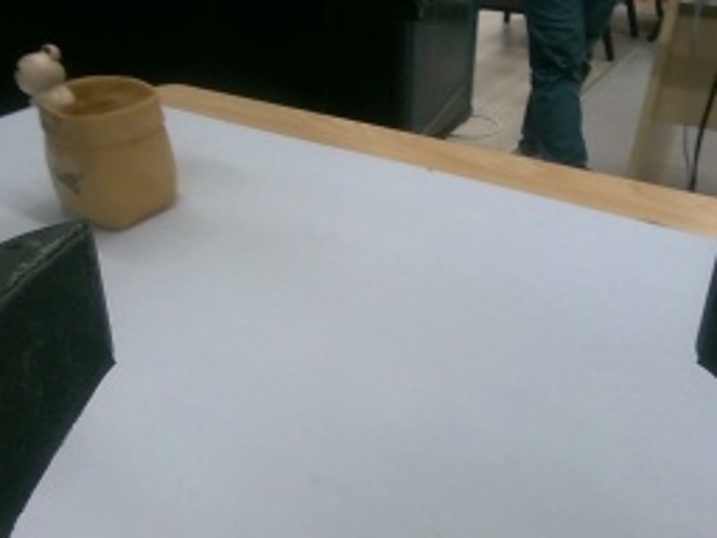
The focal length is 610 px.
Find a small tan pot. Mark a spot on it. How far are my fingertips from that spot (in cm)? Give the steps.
Where the fingertips would meet: pixel (408, 292), depth ≈ 11.2 cm
Small tan pot: pixel (107, 149), depth ≈ 36.3 cm
Ahead = object depth − fingertip depth = 36.3 − 11.2 = 25.1 cm
Right of the fingertips ≈ -16.0 cm
Down from the fingertips ≈ -7.1 cm
Total distance = √(ahead² + right² + down²) = √(25.1² + (-16.0)² + (-7.1)²) = 30.6 cm
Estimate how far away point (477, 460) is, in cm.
23.7
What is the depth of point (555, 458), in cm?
23.7
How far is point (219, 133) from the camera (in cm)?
52.7
